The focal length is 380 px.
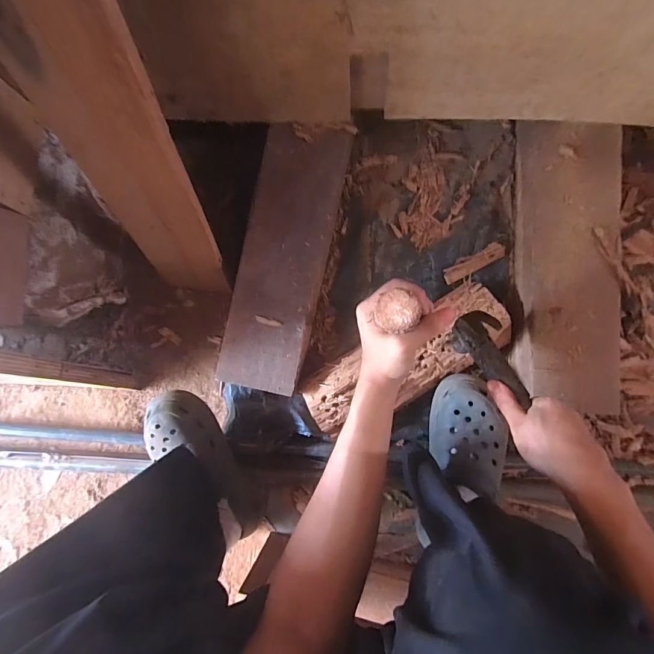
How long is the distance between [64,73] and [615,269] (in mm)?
649

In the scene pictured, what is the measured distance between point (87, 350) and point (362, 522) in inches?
22.48

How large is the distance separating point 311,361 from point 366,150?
34.8 centimetres

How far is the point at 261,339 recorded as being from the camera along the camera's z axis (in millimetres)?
532

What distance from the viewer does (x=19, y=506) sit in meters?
0.673

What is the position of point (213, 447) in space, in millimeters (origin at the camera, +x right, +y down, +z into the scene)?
(-162, 172, 536)

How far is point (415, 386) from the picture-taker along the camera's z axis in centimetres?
53.8

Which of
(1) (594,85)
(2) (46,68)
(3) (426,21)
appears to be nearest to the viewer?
(2) (46,68)

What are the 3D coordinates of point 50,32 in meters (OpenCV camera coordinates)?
(-0.212, -0.226, 0.289)

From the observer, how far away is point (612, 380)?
0.500 meters

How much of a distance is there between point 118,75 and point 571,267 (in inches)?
21.95

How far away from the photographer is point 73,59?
1.006 ft

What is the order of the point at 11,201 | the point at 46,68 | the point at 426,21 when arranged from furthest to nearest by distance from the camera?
1. the point at 11,201
2. the point at 426,21
3. the point at 46,68

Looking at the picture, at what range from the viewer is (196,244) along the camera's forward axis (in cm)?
52.2

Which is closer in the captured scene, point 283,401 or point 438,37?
point 438,37

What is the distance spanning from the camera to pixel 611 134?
0.514 meters

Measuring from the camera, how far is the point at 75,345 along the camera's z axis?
659mm

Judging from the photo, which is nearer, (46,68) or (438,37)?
(46,68)

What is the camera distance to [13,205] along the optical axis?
0.508 m

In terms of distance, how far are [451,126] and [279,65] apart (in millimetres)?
290

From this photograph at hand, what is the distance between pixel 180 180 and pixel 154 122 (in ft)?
0.237

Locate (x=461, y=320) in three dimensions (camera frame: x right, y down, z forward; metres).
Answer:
(0.160, -0.008, 0.448)

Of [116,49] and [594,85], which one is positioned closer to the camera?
[116,49]
